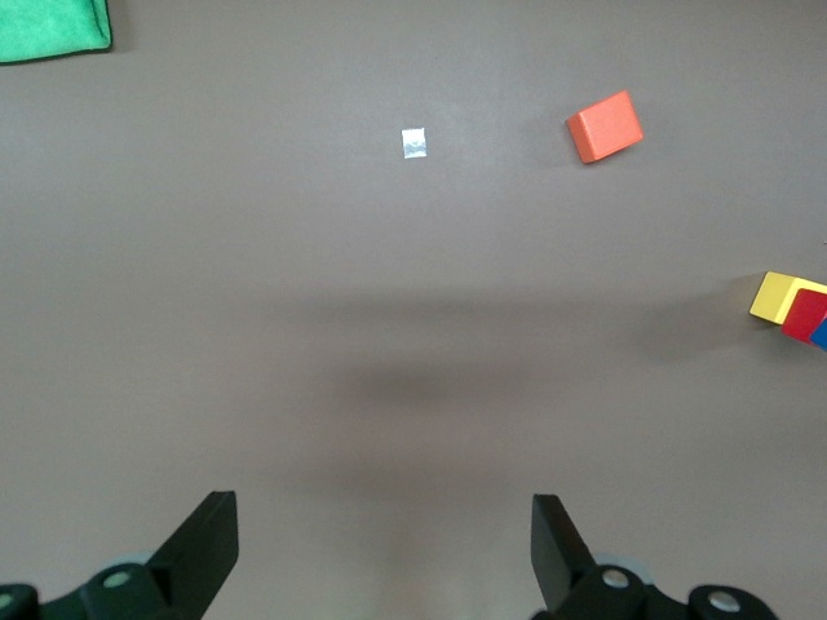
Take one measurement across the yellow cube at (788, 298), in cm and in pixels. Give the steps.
Physical size ≈ 5.0 cm
Edges: (781, 323), (796, 276)
Apparent size = √((796 − 781)² + (323 − 276)²) = 49 px
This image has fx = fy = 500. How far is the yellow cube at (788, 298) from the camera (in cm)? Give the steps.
Depth = focal length × physical size ÷ apparent size = 500 × 5.0 ÷ 49 = 51.0 cm
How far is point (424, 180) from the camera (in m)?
0.544
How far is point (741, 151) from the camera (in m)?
0.519
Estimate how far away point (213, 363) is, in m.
0.606
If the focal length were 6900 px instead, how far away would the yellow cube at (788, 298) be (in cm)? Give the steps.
Depth = focal length × physical size ÷ apparent size = 6900 × 5.0 ÷ 49 = 704.1 cm
